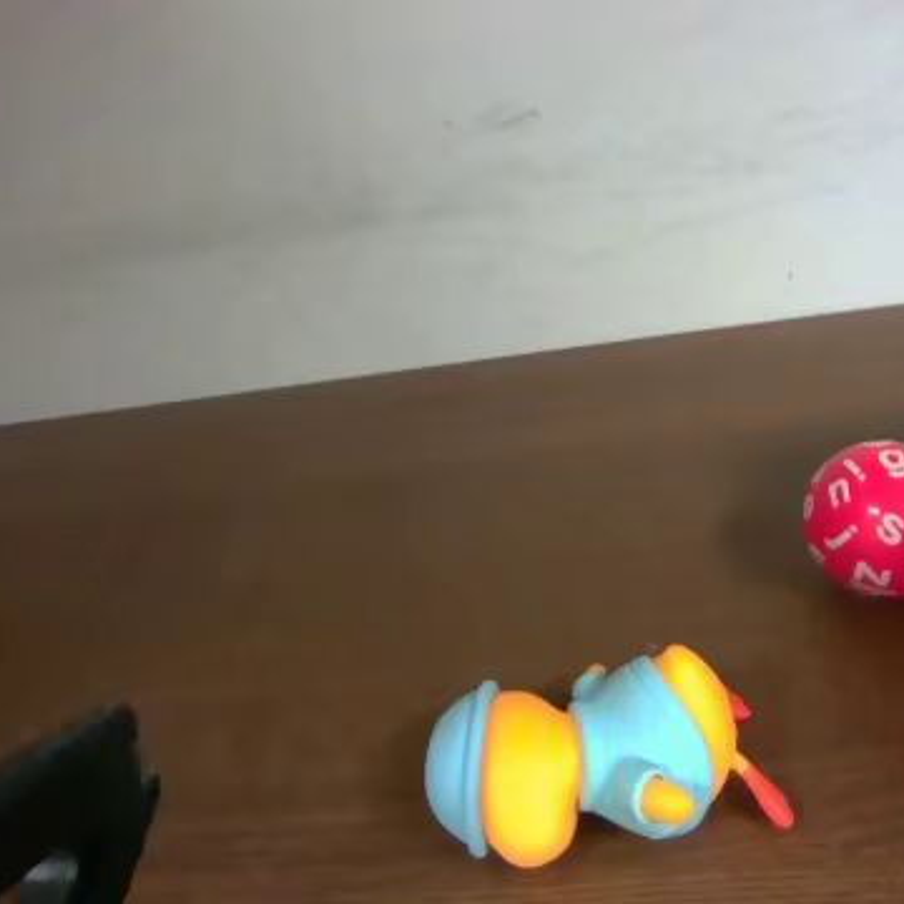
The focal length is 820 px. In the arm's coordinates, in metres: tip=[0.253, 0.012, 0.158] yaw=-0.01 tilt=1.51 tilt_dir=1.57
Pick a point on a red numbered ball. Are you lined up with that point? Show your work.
Red numbered ball: at (885, 500)
Spot straight below the gripper: below the image
Gap right in the image: about 0.116 m
Gap up in the image: about 0.202 m
Image right, in the arm's axes = (cos(yaw), sin(yaw)) = (cos(-0.01), sin(-0.01)) = (1.000, -0.010)
Image up, in the arm's axes = (-sin(yaw), cos(yaw)) = (0.010, 1.000)
Move = gap right * image right + gap up * image up = 0.116 * (1.000, -0.010) + 0.202 * (0.010, 1.000) = (0.118, 0.201) m
Goal = tip + move = (0.253, 0.012) + (0.118, 0.201) = (0.371, 0.213) m
Length of the move = sqrt(0.118^2 + 0.201^2) = 0.233 m
Lined up (within 0.02 m)? 0.233 >= 0.02, so no
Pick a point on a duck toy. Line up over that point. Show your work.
Duck toy: at (629, 757)
Spot straight below the gripper: below the image
Gap right in the image: about 0.006 m
Gap up in the image: about 0.104 m
Image right, in the arm's axes = (cos(yaw), sin(yaw)) = (cos(-0.01), sin(-0.01)) = (1.000, -0.010)
Image up, in the arm's axes = (-sin(yaw), cos(yaw)) = (0.010, 1.000)
Move = gap right * image right + gap up * image up = 0.006 * (1.000, -0.010) + 0.104 * (0.010, 1.000) = (0.007, 0.104) m
Goal = tip + move = (0.253, 0.012) + (0.007, 0.104) = (0.260, 0.116) m
Length of the move = sqrt(0.007^2 + 0.104^2) = 0.104 m
Lined up already (within 0.02 m)? 0.104 >= 0.02, so no
